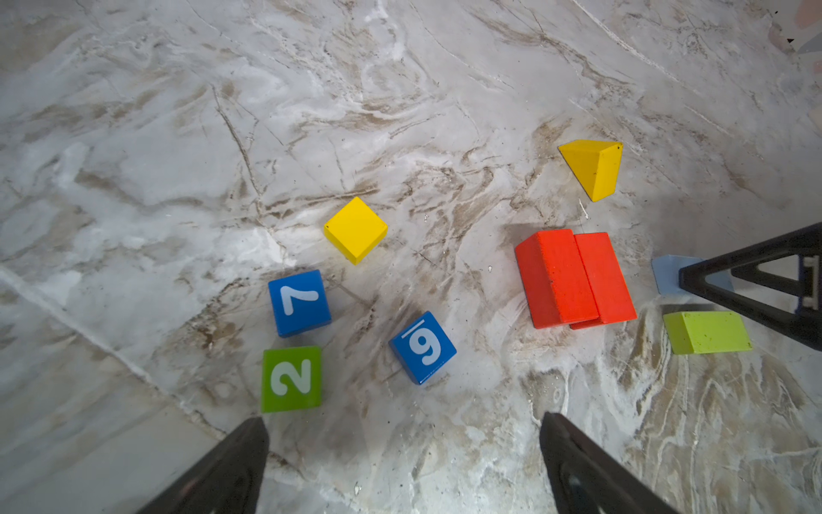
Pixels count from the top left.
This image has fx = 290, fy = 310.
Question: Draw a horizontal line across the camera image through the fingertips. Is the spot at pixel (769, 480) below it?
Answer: Yes

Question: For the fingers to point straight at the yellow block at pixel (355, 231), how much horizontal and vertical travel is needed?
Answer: 31 mm to the left, then 25 mm up

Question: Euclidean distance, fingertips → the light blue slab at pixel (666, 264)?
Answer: Approx. 277 mm

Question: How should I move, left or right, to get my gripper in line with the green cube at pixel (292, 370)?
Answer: Left

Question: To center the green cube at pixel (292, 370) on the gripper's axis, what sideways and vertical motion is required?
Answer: 60 mm to the left, then 27 mm down

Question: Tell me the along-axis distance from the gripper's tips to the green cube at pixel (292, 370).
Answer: Approx. 57 mm

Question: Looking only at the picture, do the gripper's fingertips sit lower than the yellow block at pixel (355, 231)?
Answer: Yes

